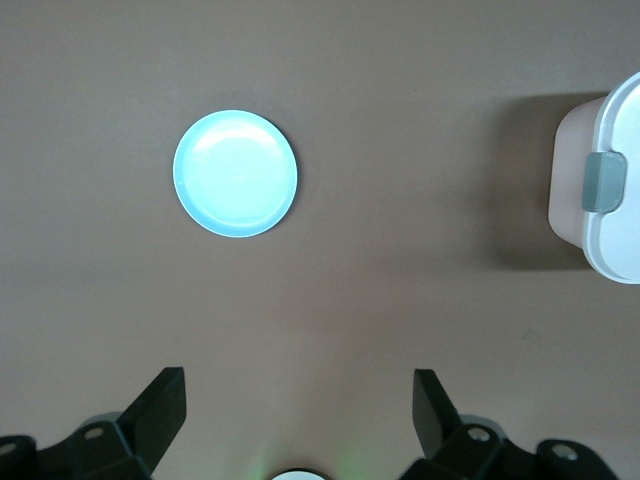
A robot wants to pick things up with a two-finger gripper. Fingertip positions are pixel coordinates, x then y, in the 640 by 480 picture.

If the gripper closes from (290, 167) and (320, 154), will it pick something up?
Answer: No

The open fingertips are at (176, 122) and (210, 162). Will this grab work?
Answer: Yes

